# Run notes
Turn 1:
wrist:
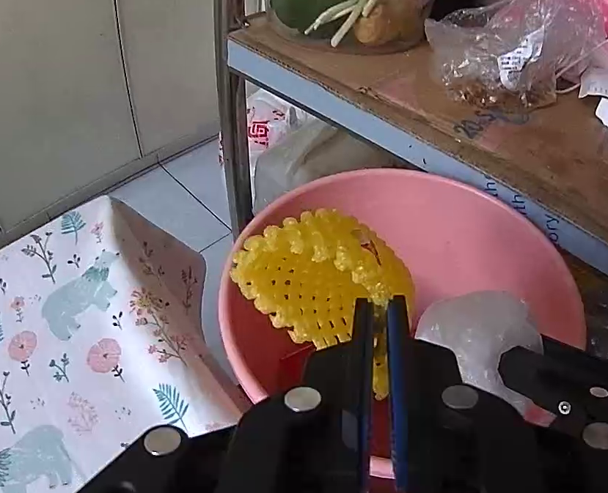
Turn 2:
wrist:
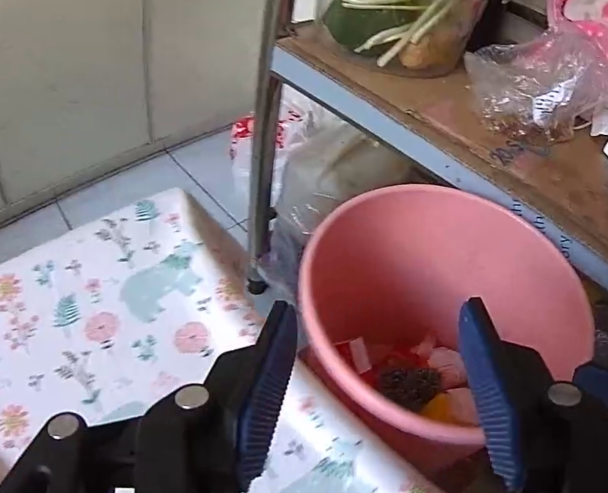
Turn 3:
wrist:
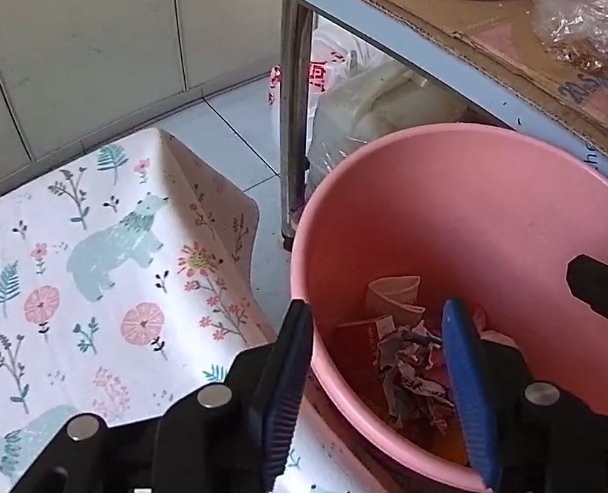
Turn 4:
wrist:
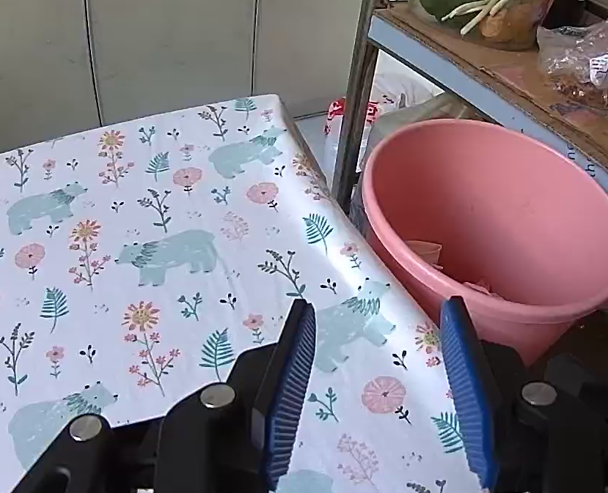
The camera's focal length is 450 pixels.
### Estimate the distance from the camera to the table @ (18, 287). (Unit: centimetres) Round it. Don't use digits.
twenty-five centimetres

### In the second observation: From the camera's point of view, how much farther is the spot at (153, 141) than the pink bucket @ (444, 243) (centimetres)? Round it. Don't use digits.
sixty-six centimetres

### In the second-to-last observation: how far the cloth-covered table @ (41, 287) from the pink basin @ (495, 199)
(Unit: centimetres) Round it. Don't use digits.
thirty centimetres

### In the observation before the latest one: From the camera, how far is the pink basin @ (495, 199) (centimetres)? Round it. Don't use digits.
thirty-one centimetres

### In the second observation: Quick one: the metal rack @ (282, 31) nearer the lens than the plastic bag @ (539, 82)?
no

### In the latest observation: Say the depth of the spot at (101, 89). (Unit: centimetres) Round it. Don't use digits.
ninety-one centimetres

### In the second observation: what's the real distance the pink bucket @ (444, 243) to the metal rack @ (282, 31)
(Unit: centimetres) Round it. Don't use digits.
thirty-two centimetres

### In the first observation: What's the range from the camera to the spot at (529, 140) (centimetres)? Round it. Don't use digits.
thirty-two centimetres

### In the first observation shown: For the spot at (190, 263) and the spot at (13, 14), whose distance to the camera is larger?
the spot at (13, 14)

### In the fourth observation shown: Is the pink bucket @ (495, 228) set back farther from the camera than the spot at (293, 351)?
yes

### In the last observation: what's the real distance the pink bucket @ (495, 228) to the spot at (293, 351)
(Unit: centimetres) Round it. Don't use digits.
forty-one centimetres

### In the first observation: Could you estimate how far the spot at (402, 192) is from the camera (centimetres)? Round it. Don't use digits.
thirty-four centimetres

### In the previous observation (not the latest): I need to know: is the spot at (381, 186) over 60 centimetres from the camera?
no

